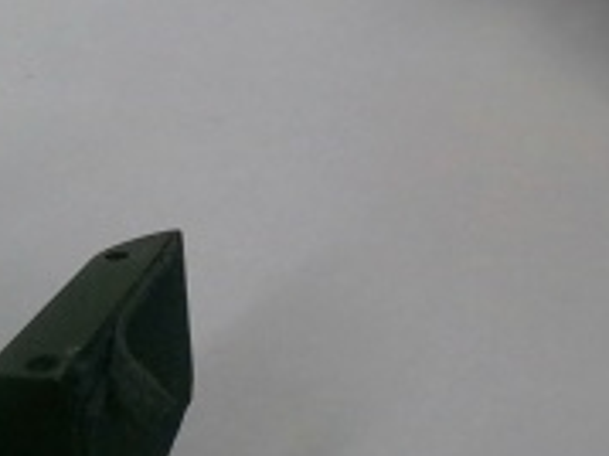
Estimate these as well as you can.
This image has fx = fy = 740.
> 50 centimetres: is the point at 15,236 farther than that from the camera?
no
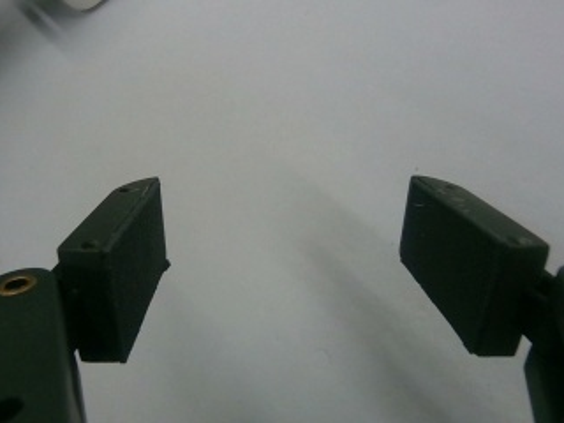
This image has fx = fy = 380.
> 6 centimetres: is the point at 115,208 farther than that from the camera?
yes
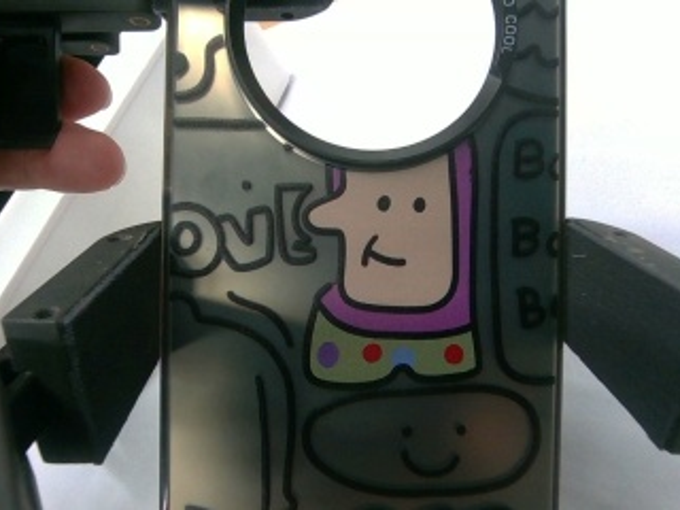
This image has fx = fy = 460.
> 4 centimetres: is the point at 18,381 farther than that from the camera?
yes
